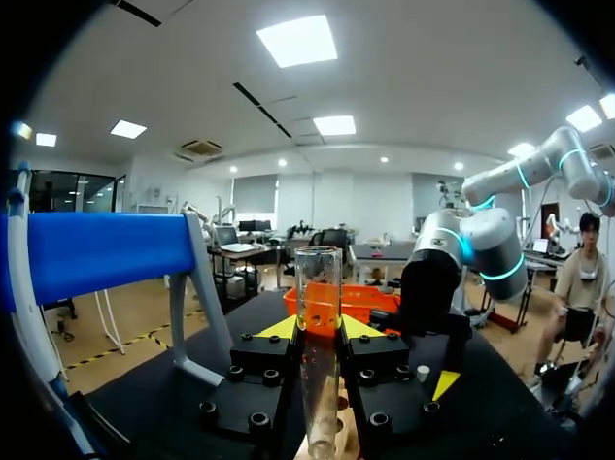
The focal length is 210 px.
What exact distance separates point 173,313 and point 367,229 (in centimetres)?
510.4

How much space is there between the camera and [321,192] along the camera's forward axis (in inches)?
208.70

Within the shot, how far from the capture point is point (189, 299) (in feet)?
7.88

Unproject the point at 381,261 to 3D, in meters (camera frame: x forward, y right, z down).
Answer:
(1.624, 0.611, 0.260)

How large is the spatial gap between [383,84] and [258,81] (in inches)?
54.95

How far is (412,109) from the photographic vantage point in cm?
217.5

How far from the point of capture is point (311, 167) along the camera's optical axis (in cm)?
508.8

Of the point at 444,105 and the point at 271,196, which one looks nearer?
the point at 444,105

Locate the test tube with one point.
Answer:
(318, 288)

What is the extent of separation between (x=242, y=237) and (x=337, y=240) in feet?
9.79

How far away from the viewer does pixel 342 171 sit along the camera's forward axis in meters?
5.18

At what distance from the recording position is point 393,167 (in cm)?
459.1

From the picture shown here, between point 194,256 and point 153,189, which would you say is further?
point 153,189

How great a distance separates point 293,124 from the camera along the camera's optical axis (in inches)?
118.60

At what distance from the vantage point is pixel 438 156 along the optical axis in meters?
3.41

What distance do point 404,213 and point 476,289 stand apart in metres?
2.70

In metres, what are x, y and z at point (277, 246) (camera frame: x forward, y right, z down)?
(2.547, -0.374, 0.198)

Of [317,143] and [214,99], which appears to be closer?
[214,99]
